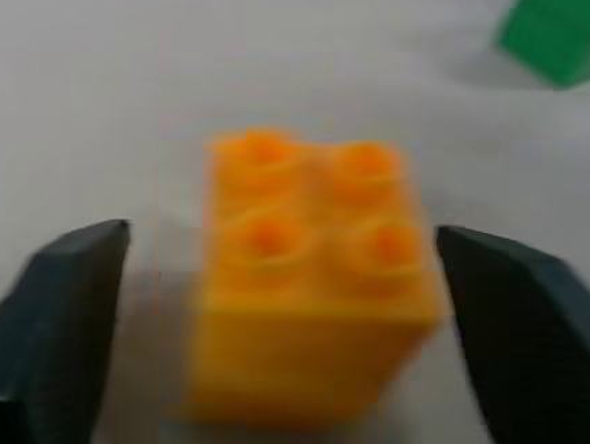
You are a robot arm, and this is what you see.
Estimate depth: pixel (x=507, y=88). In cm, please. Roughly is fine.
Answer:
18 centimetres or so.
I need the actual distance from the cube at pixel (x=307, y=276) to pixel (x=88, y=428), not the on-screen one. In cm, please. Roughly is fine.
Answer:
Estimated: 4 centimetres.
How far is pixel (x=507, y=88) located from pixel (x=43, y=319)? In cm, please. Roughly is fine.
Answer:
Just about 16 centimetres.
